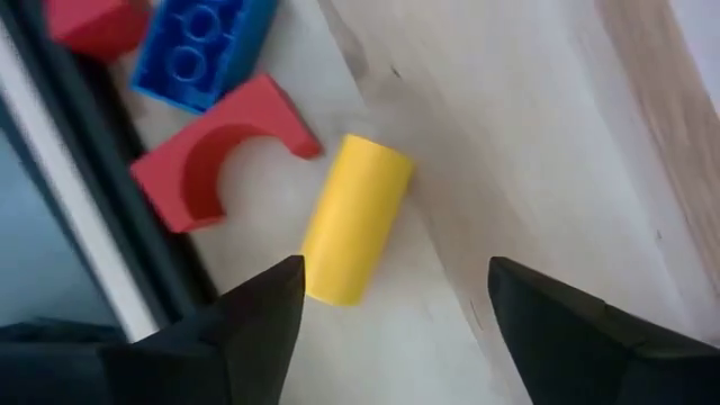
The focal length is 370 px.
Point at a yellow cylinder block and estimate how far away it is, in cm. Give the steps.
Pixel: (366, 186)
Edges: (321, 299), (382, 145)
Size in pixels = √((382 - 321)² + (299 - 145)²) = 166 px
Real size ≈ 6.0 cm
Distance from the camera = focal length · real size / size in pixels = 370 · 6.0 / 166 = 13.4 cm
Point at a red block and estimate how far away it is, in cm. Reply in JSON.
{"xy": [176, 172], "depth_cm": 13.2}
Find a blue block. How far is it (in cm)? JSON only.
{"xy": [206, 37], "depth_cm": 13.9}
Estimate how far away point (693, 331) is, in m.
0.157
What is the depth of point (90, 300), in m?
0.166
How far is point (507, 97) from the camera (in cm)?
15.6
